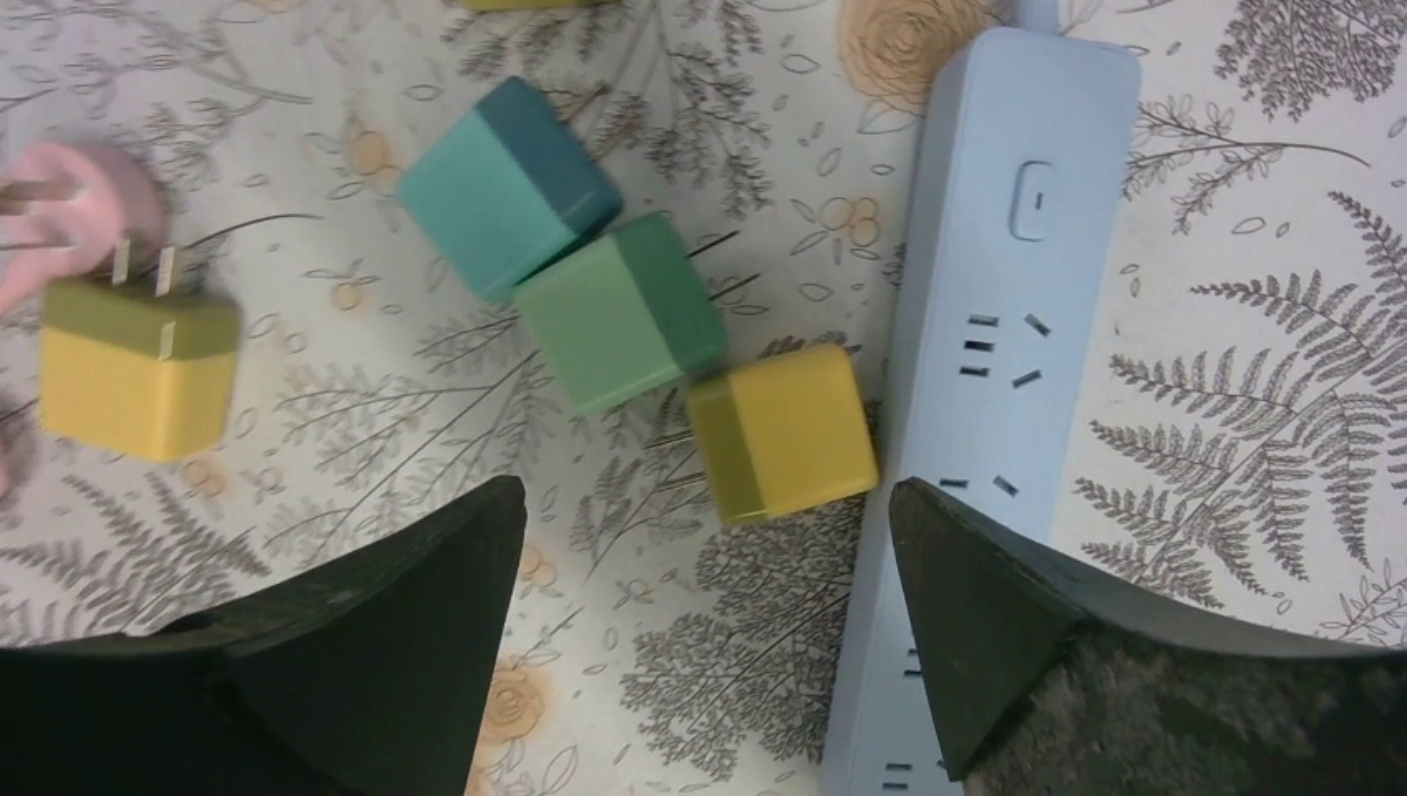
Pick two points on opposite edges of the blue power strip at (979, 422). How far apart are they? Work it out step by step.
True size ~ 4.6 cm
Edges: (884, 403), (1065, 439)
Apparent size = sqrt((1065 - 884)**2 + (439 - 403)**2) = 185 px
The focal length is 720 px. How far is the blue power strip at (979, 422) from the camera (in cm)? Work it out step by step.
Depth = focal length * true size / apparent size = 720 * 4.6 / 185 = 17.9 cm
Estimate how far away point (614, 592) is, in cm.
22.8
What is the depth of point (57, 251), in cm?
19.9
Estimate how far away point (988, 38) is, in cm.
16.6
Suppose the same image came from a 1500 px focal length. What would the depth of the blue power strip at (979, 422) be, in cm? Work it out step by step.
Depth = focal length * true size / apparent size = 1500 * 4.6 / 185 = 37.3 cm
